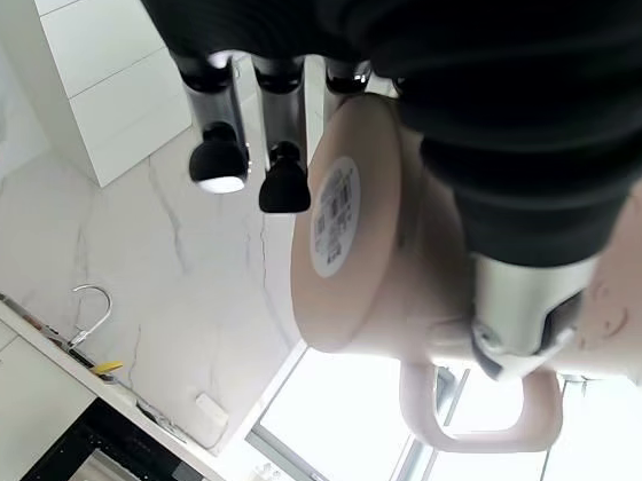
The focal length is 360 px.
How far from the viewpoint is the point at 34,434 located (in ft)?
4.474

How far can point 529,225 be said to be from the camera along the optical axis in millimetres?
63

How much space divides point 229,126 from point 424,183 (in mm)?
72

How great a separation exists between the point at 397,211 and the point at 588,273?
42mm

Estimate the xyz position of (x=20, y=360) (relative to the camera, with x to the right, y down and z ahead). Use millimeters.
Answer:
(-1141, 458, 1421)

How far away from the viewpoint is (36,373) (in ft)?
4.669

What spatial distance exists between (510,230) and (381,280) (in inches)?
1.33

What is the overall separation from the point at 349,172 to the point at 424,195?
0.031 metres

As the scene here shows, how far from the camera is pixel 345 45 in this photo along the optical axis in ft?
0.256

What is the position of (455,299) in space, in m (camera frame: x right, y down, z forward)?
(0.035, 0.015, 0.091)

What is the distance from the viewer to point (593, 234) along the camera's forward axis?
6.3 centimetres

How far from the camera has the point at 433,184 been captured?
0.088 meters

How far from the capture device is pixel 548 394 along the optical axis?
0.406ft

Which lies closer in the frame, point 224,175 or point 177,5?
point 177,5

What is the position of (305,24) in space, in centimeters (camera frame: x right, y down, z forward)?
(-0.3, -4.3, 7.4)

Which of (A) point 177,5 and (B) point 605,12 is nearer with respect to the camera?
(B) point 605,12

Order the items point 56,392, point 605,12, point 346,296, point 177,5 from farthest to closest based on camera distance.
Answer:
point 56,392 → point 346,296 → point 177,5 → point 605,12

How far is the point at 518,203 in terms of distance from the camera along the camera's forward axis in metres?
0.060

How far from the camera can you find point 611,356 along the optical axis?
108 millimetres

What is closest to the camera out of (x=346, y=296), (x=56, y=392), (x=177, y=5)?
(x=177, y=5)

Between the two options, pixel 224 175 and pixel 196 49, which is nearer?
pixel 196 49

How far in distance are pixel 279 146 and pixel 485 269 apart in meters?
0.085

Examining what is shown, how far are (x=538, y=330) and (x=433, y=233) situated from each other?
0.032 meters
